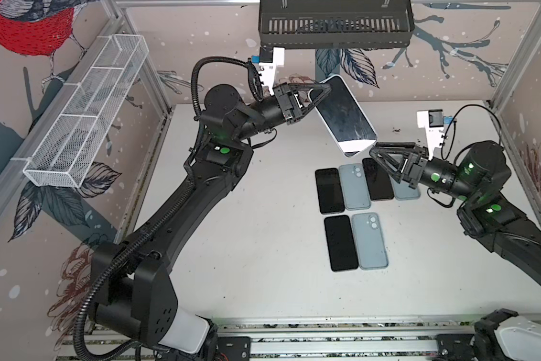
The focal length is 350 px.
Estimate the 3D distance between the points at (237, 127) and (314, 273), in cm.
47.2
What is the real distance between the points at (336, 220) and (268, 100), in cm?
46.4
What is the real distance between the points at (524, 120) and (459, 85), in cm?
24.0
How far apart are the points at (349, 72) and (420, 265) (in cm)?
65.9
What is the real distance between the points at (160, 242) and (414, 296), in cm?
63.5
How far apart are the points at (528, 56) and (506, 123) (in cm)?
25.4
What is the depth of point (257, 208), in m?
1.016
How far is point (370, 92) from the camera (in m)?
1.268
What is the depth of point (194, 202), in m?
0.511
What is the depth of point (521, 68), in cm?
114.9
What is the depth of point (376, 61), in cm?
117.4
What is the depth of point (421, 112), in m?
0.642
